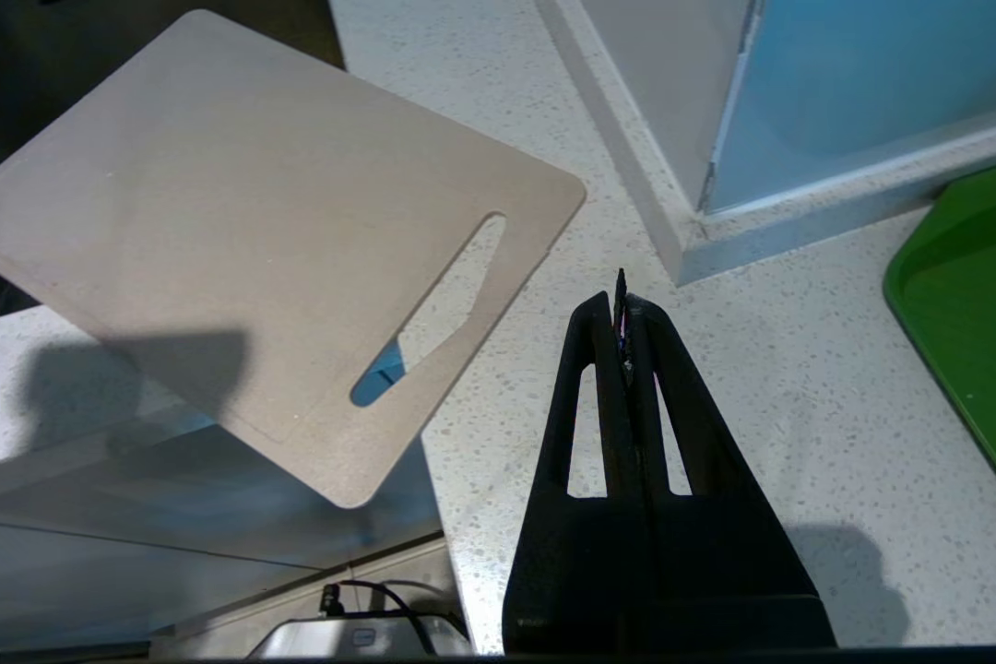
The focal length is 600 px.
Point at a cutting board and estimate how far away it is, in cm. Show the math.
Position in the image: (248, 230)
Endpoints: (153, 377), (358, 79)
Size in pixels = √((358 − 153)² + (377 − 79)²) = 362 px
Actual size ≈ 24.7 cm
Distance = focal length × actual size / size in pixels = 600 × 24.7 / 362 = 40.9 cm
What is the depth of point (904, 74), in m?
0.254
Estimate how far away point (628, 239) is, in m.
0.375
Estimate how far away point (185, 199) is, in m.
0.394
